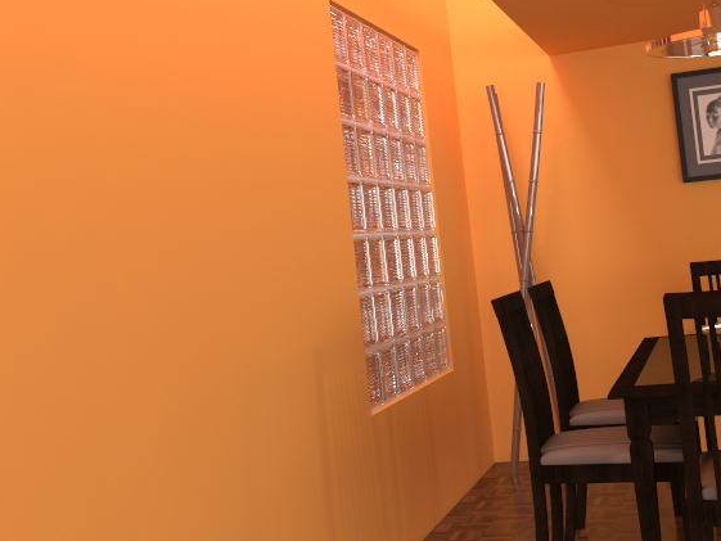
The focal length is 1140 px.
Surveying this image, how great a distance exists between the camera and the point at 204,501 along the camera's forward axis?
2303 mm

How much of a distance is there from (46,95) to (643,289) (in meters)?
3.37

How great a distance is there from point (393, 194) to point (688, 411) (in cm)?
175

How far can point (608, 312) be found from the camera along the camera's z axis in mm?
4807

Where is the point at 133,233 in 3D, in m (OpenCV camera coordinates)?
(-0.42, -0.07, 2.12)

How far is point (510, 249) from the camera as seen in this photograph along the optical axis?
4922 millimetres

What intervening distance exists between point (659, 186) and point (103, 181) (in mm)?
3192

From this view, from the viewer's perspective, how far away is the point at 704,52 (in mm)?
3401

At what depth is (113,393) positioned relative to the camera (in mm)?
2004

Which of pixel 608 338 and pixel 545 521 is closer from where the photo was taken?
pixel 545 521

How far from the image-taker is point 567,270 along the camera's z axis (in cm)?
485

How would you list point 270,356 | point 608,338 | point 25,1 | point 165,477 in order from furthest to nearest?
point 608,338 → point 270,356 → point 165,477 → point 25,1

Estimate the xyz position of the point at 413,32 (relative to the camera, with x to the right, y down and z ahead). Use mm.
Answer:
(202, -912, 4326)

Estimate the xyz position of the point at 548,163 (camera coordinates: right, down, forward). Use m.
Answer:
(0.80, -0.46, 4.85)

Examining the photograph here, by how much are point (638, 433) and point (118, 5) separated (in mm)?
1488

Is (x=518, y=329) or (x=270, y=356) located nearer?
(x=270, y=356)

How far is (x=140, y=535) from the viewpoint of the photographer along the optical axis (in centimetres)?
205

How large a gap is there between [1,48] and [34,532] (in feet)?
2.45

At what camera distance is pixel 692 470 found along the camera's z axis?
233 centimetres

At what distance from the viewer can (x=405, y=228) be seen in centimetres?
400

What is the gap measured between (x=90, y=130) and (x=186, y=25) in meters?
0.51

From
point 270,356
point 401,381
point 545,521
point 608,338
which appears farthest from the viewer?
point 608,338

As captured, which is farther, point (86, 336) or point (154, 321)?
point (154, 321)
